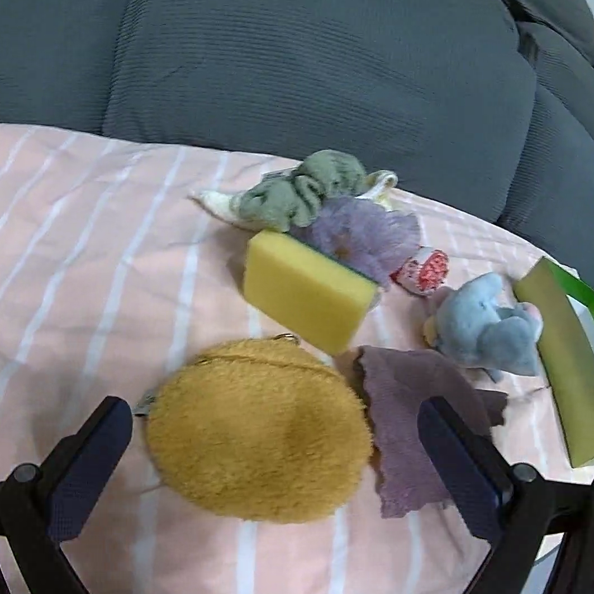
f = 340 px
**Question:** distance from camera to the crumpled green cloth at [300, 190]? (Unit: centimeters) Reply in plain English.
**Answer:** The crumpled green cloth at [300, 190] is at a depth of 23 cm.

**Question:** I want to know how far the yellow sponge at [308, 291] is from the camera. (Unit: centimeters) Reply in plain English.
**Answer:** The yellow sponge at [308, 291] appears at a camera distance of 24 cm.

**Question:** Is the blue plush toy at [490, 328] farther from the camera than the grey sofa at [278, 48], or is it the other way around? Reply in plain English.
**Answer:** Between the blue plush toy at [490, 328] and the grey sofa at [278, 48], the one lying at greater depth is the grey sofa.

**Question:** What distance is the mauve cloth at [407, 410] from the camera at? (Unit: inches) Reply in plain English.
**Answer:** From the viewpoint of this photo, the mauve cloth at [407, 410] is 8 in away.

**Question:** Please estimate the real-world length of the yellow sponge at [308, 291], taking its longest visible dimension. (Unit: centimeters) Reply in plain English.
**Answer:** Judging from the image, the yellow sponge at [308, 291] is about 10 cm long.

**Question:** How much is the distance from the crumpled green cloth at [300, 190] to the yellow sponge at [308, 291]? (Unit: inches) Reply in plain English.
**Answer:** Measured in 3D, the distance from the crumpled green cloth at [300, 190] to the yellow sponge at [308, 291] is 3 in.

